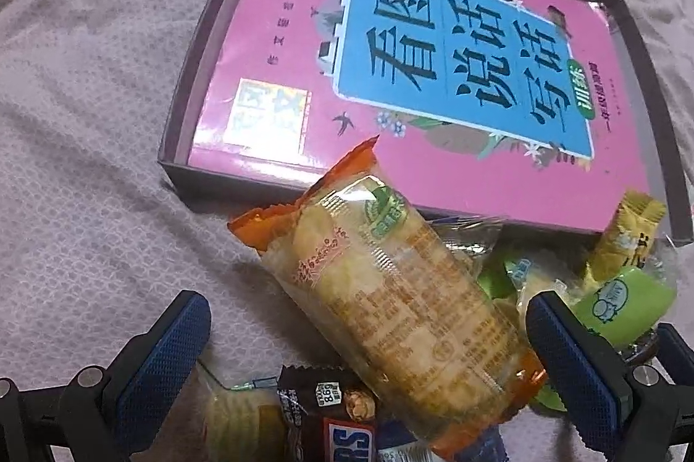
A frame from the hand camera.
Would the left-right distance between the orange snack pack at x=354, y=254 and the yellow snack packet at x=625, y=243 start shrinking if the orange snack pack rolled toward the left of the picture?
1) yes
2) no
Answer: 2
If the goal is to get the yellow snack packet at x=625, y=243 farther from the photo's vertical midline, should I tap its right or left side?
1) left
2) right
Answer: 1
